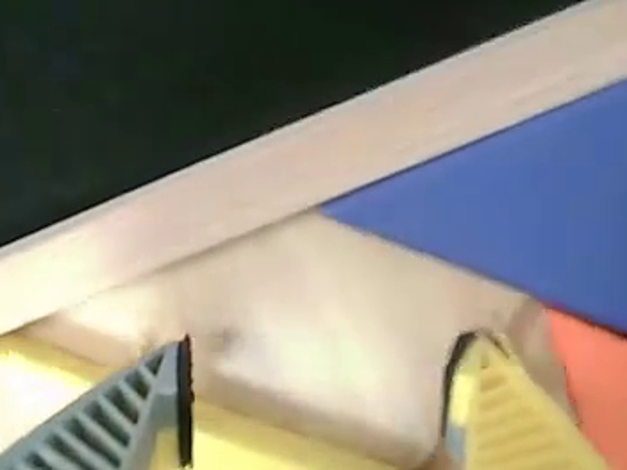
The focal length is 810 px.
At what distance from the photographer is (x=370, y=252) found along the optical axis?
0.131 metres

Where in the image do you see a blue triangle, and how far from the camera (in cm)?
(574, 208), 12.8 cm

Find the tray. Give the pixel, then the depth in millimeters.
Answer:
[306, 154], 123 millimeters

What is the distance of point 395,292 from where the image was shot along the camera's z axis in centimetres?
13.3

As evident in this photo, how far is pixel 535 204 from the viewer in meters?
0.128

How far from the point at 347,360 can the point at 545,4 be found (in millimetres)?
62

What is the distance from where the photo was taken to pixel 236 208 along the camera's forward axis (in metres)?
0.124

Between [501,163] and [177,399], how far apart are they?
59 millimetres

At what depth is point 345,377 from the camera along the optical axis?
0.451 feet

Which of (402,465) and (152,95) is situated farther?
(402,465)

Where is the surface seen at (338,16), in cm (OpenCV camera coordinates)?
(0.3, -3.1, 11.7)

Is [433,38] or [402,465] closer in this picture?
[433,38]

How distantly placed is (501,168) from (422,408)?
4.3 centimetres

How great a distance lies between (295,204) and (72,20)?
0.138ft

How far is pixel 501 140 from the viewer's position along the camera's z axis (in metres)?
0.124

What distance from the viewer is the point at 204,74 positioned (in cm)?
11.7

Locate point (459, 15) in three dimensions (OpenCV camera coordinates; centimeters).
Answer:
(2.1, -3.1, 11.9)

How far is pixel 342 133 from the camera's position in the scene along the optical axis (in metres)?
0.122
